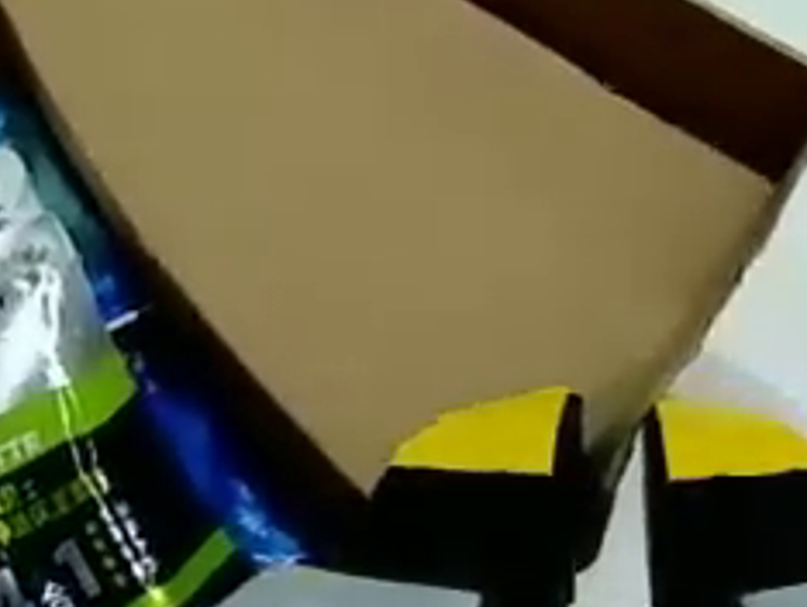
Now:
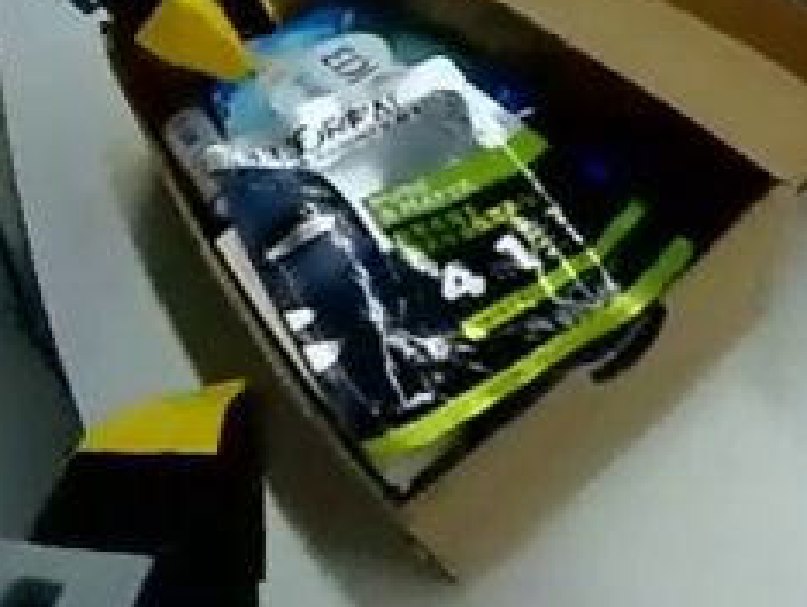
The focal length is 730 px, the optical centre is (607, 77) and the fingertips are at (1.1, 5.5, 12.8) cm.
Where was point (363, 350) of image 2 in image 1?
out of view
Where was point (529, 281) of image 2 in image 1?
out of view
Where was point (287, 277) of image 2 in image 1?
out of view
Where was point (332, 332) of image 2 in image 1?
out of view
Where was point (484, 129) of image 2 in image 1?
[60, 353]
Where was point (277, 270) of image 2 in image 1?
out of view
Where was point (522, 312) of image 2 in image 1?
out of view
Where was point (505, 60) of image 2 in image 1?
[111, 229]
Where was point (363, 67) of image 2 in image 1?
out of view
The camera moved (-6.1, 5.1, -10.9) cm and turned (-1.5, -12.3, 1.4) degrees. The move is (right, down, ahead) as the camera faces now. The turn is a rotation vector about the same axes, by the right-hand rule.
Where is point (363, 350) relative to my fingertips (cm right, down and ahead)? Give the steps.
In image 1: out of view, so can't triangulate
Depth ≈ 19.7 cm
Right of the camera ≈ -7.2 cm
Down from the camera ≈ 8.1 cm
From the fingertips = (right, down, depth) − fingertips = (-7.2, 8.1, 19.7) − (1.1, 5.5, 12.8) = (-8.3, 2.6, 6.9) cm
Between the fingers? no
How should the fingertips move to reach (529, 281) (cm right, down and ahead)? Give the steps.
In image 1: out of view, so can't triangulate
Depth ≈ 22.5 cm
Right of the camera ≈ -2.5 cm
Down from the camera ≈ 6.5 cm
From the fingertips = (right, down, depth) − fingertips = (-2.5, 6.5, 22.5) − (1.1, 5.5, 12.8) = (-3.6, 1.0, 9.7) cm
Between the fingers? no
